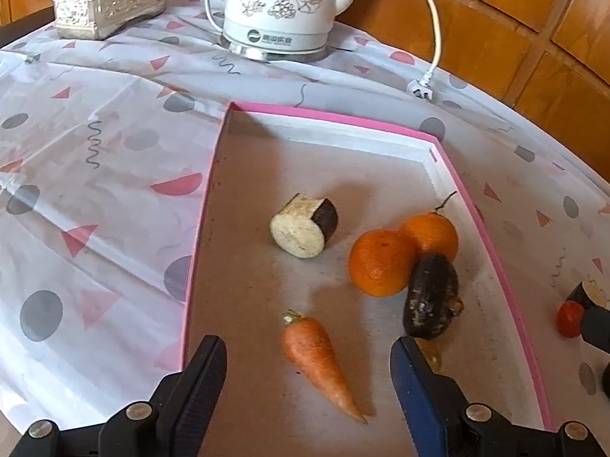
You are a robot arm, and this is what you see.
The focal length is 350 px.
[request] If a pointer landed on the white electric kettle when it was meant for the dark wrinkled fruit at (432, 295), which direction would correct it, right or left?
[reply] right
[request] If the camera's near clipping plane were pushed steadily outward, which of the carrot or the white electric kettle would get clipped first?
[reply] the carrot
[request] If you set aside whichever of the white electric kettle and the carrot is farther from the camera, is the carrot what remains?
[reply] yes
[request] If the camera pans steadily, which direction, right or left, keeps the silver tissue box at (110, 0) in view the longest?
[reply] left
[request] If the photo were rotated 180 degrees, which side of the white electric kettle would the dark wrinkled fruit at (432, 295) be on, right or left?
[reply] left
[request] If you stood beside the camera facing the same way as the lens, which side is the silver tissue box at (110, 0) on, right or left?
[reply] left
